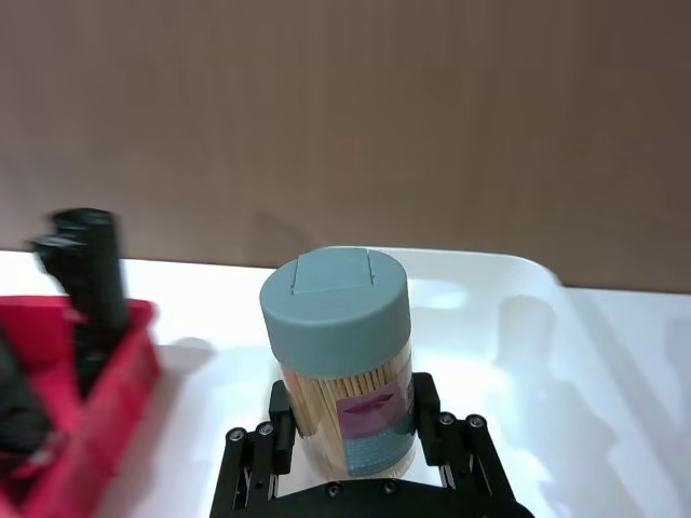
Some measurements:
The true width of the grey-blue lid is 42 mm.
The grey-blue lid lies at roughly 118 mm from the camera.
